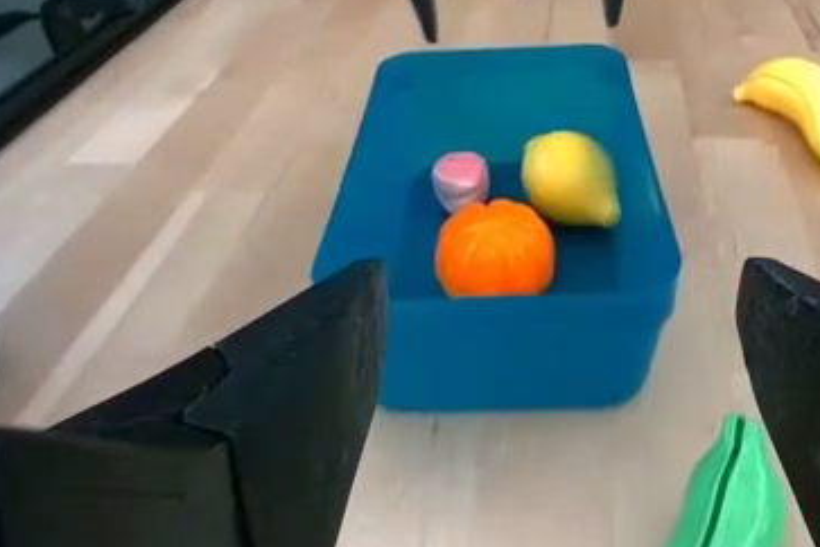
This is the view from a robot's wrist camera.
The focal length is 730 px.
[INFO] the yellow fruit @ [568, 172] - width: 0.044 m
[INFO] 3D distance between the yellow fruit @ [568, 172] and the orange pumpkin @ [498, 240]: 0.061 m
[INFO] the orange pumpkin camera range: 0.300 m
